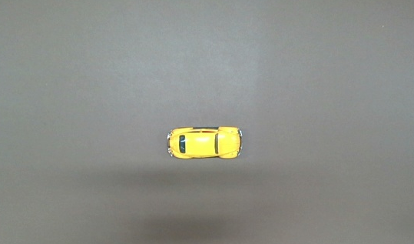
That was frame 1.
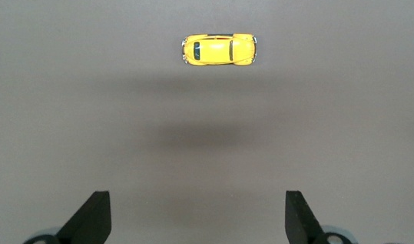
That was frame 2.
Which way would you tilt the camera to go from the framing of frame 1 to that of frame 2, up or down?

down

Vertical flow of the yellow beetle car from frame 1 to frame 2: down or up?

up

